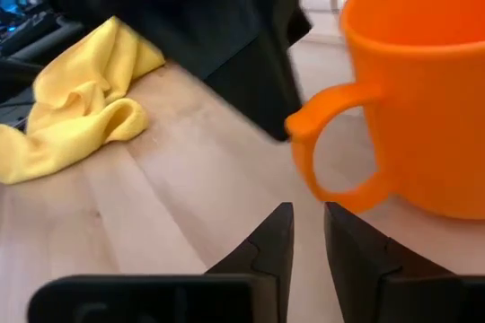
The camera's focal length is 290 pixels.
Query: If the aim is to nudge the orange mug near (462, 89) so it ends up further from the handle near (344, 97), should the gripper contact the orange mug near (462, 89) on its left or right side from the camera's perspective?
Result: Left
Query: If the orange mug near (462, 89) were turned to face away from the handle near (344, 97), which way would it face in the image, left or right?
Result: Right
